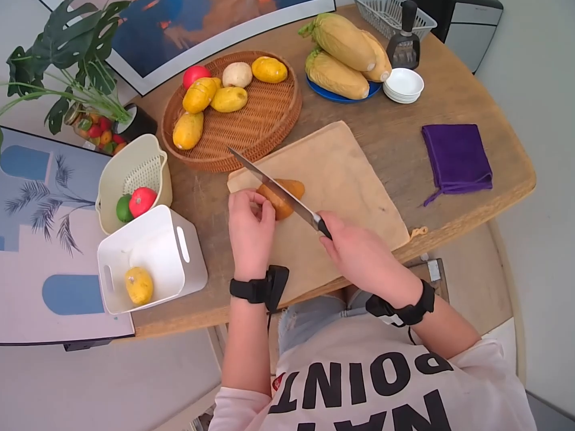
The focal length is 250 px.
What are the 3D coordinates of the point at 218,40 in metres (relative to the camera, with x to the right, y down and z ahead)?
(-0.204, -0.538, 0.596)

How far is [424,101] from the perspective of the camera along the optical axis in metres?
0.47

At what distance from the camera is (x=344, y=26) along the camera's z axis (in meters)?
0.36

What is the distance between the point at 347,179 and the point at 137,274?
18.59 inches

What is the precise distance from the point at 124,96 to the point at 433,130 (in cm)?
91.4

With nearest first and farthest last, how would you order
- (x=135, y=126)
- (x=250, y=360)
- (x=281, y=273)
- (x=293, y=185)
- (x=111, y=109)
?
(x=250, y=360), (x=281, y=273), (x=293, y=185), (x=111, y=109), (x=135, y=126)

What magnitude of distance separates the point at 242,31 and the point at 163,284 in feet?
2.42

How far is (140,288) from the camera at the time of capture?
434 mm

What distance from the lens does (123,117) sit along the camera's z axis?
19.67 inches

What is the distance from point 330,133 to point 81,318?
0.69 metres

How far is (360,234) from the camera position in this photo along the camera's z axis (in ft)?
1.00

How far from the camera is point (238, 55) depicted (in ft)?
1.83

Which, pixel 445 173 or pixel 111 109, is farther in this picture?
pixel 111 109

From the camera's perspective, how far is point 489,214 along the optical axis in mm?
387

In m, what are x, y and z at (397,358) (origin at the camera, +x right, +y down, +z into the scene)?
(0.136, 0.173, 0.243)

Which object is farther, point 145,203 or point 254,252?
point 145,203

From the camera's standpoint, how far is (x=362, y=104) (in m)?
0.49

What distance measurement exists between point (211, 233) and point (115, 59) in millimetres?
617

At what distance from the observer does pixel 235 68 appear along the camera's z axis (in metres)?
0.49

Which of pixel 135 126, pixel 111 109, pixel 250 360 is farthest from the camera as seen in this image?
pixel 135 126

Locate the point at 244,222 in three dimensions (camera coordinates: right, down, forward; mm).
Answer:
(-60, 10, 342)

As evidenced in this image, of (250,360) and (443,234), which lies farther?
(443,234)

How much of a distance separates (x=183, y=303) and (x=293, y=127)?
1.444ft
